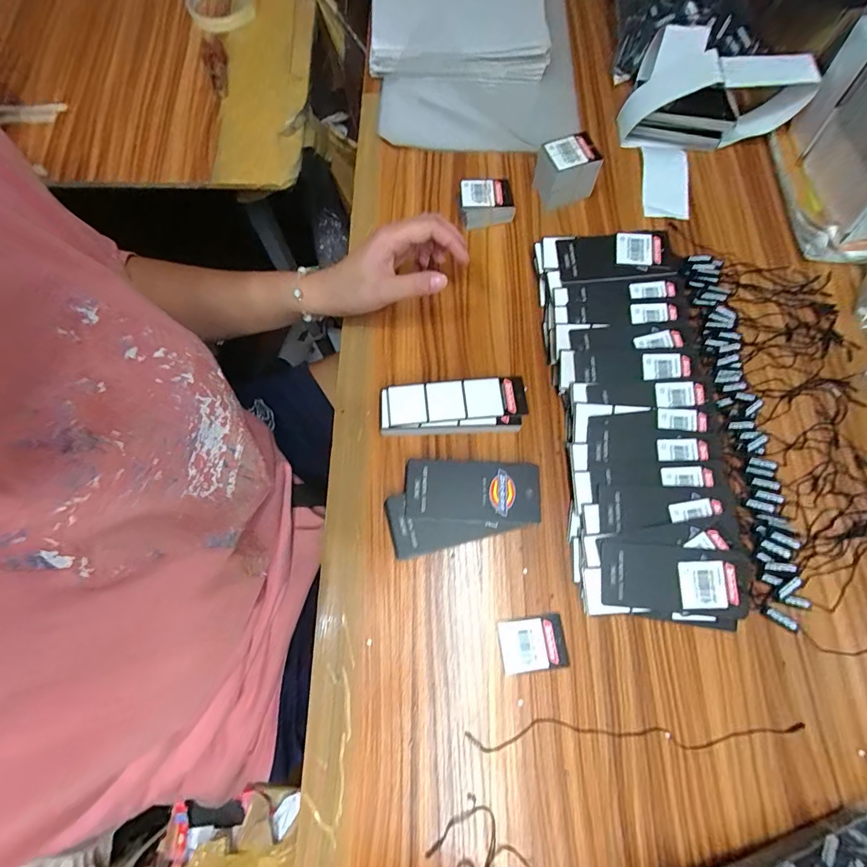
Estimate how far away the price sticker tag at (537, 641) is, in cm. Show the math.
Edges: (499, 649), (564, 638)
True size ~ 5.1 cm
Size in pixels = sqrt((564 - 499)**2 + (649 - 638)**2) = 66 px
Focal length ~ 410 px
Distance = focal length * true size / size in pixels = 410 * 5.1 / 66 = 31.7 cm
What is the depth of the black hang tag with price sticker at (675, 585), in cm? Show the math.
Edges: (601, 575), (749, 589)
True size ~ 11.6 cm
Size in pixels = sqrt((749 - 601)**2 + (589 - 575)**2) = 149 px
Distance = focal length * true size / size in pixels = 410 * 11.6 / 149 = 31.9 cm
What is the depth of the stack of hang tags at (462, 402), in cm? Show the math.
Edges: (380, 410), (526, 403)
True size ~ 12.9 cm
Size in pixels = sqrt((526 - 380)**2 + (410 - 403)**2) = 146 px
Distance = focal length * true size / size in pixels = 410 * 12.9 / 146 = 36.2 cm
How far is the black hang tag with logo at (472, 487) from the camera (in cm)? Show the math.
Edges: (403, 487), (540, 494)
True size ~ 11.1 cm
Size in pixels = sqrt((540 - 403)**2 + (494 - 487)**2) = 137 px
Distance = focal length * true size / size in pixels = 410 * 11.1 / 137 = 33.2 cm
